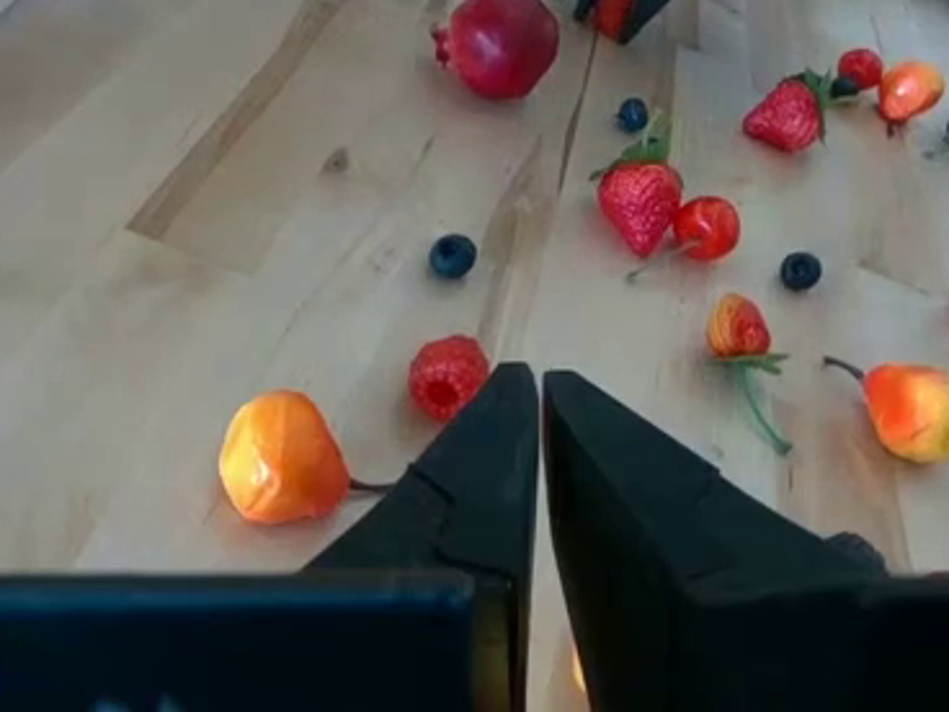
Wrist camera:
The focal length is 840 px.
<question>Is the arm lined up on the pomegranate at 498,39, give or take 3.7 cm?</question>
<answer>Yes</answer>
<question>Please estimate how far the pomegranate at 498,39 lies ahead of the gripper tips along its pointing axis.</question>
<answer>10.8 in</answer>
